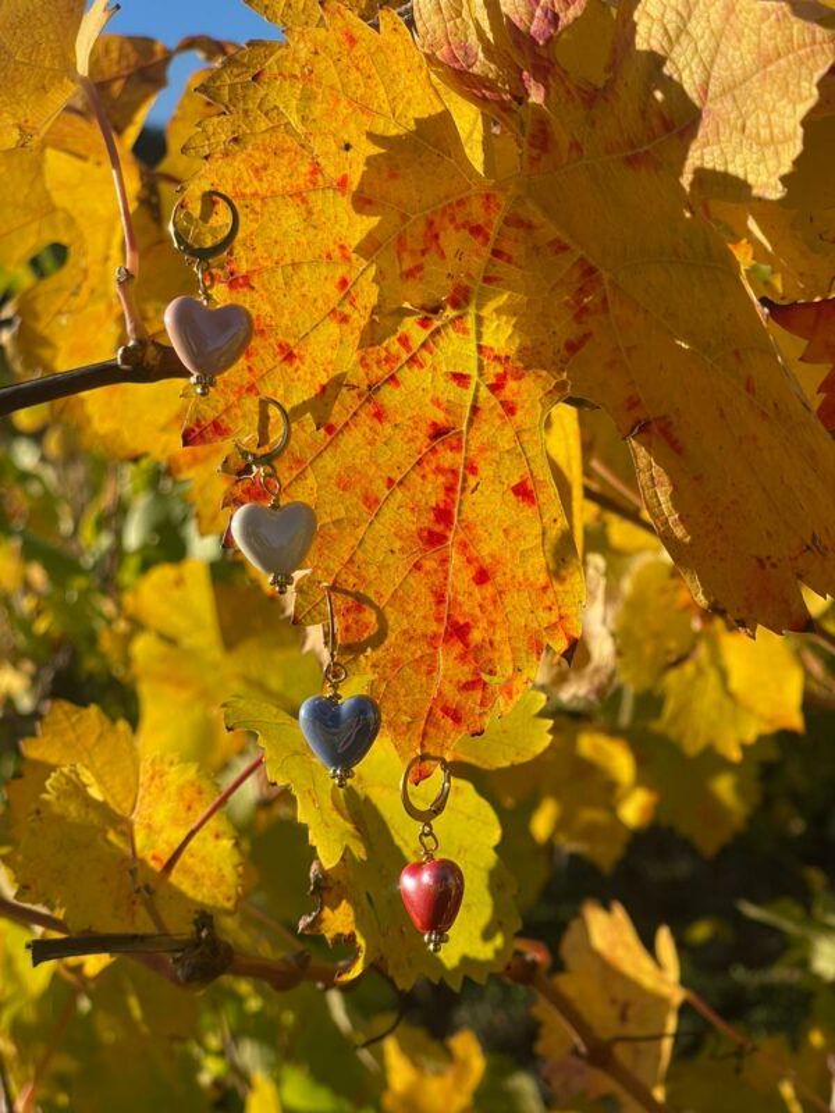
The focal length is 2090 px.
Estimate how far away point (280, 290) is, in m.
0.363
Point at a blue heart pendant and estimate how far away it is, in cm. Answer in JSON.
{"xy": [340, 731], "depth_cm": 37.6}
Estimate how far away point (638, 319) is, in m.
0.357
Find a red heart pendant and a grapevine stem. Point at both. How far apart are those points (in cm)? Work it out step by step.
Red heart pendant: pixel (433, 898), depth: about 39.4 cm
Grapevine stem: pixel (125, 217), depth: about 40.1 cm
Difference in the image plane: about 14.2 cm
Depth difference = 40.1 - 39.4 = 0.7 cm
Distance = sqrt(difference in the image plane^2 + depth difference^2) = sqrt(14.2^2 + 0.7^2) = 14.2 cm
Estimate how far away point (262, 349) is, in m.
0.364
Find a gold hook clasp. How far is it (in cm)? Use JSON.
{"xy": [279, 444], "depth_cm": 36.5}
